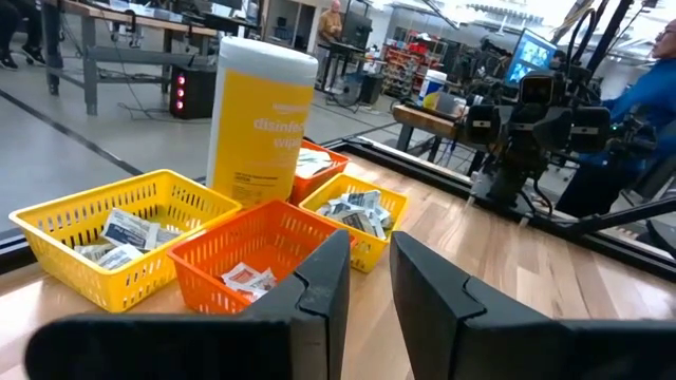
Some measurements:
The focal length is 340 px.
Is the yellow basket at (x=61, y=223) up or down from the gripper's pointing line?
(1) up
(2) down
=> 2
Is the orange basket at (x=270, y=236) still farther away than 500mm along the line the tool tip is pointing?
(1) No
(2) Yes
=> 1
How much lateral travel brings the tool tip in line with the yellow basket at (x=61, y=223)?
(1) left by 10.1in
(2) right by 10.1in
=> 1
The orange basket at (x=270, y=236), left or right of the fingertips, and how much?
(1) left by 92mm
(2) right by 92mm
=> 1
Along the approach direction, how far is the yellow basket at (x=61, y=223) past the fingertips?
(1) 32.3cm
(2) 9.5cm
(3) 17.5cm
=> 3
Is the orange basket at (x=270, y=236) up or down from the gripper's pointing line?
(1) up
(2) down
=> 2
